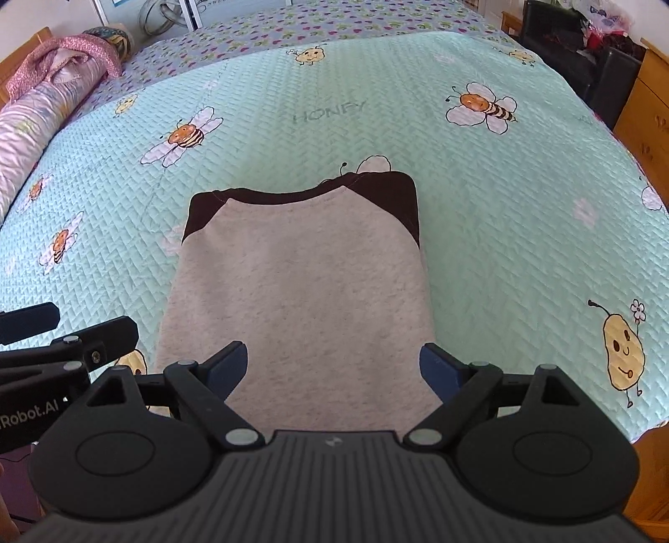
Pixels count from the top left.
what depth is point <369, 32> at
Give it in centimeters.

69.1

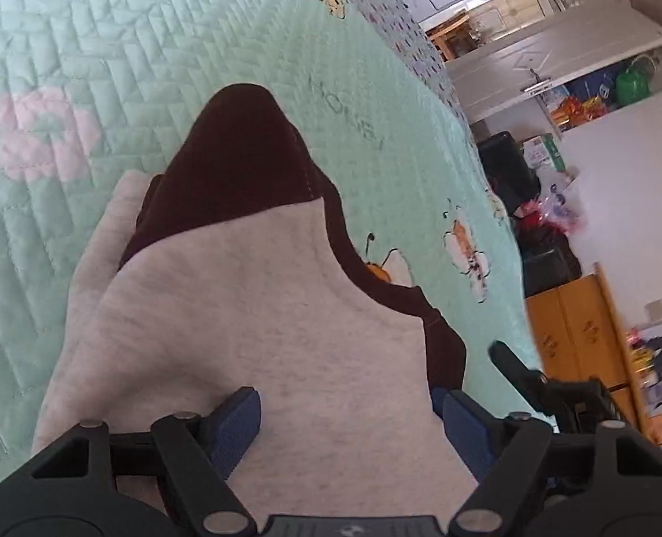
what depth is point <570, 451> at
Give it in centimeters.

7.5

